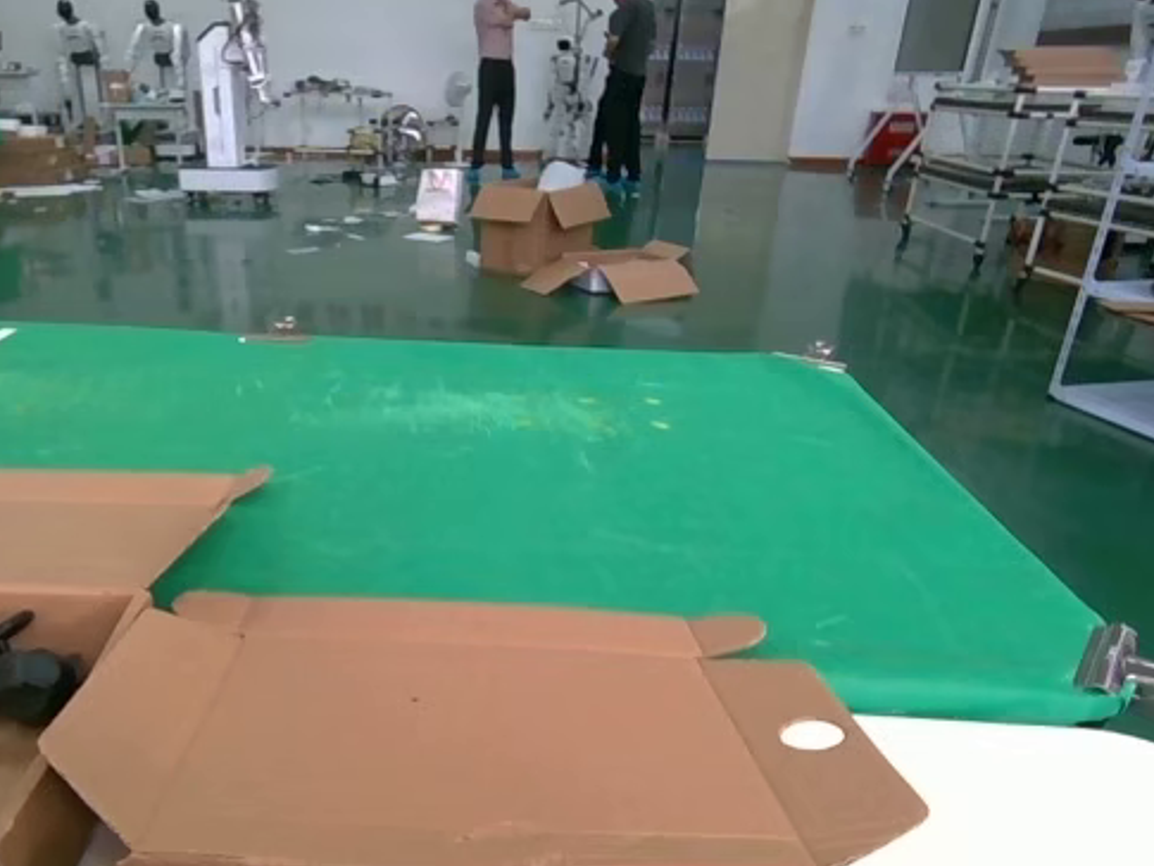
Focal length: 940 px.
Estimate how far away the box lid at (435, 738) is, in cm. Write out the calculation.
True size ≈ 31.2 cm
Edges: (56, 721), (883, 760)
Apparent size = √((883 − 56)² + (760 − 721)²) = 828 px
Depth = focal length × true size ÷ apparent size = 940 × 31.2 ÷ 828 = 35.4 cm
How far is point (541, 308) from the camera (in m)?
3.584
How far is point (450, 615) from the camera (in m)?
0.491
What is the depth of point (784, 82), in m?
6.311
